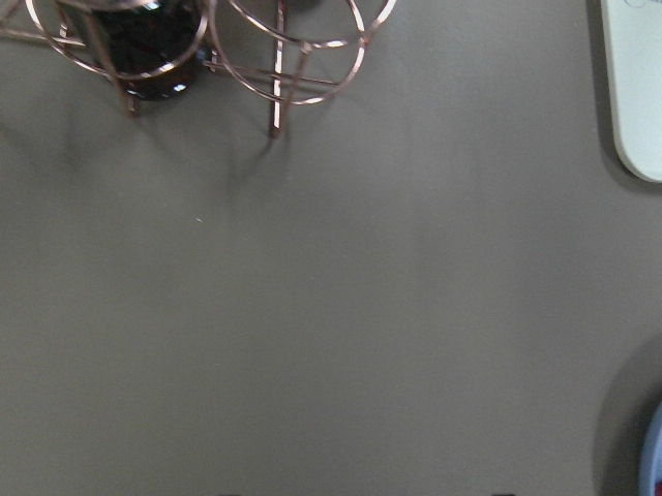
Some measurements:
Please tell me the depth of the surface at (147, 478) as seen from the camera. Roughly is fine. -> Approx. 28 centimetres.
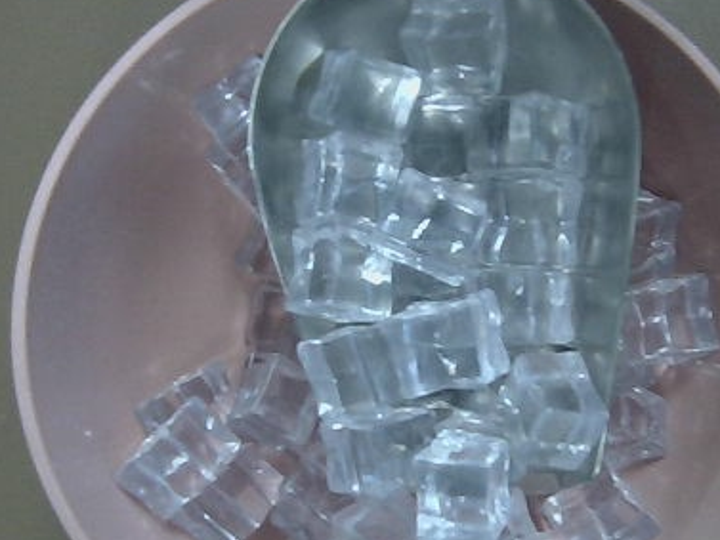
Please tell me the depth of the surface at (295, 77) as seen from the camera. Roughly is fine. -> Approx. 23 centimetres.
